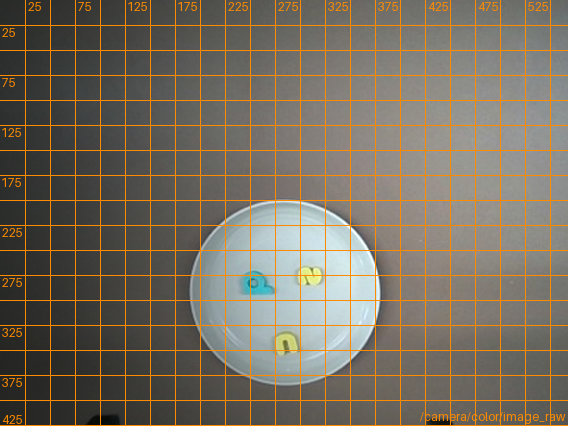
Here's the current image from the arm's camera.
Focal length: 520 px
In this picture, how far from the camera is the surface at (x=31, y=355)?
59.2 cm
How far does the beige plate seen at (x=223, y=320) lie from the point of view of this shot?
56.1 cm
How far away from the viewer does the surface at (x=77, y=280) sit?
57.9 cm
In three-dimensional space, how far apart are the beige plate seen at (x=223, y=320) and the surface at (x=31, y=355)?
22.7 cm
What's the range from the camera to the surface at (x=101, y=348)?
58.4 cm
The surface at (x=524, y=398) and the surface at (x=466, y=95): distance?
33.6 cm
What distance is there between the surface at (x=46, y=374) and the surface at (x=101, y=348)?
7.3 cm
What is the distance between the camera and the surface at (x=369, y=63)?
53.2 cm
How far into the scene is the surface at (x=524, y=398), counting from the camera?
55.0 cm
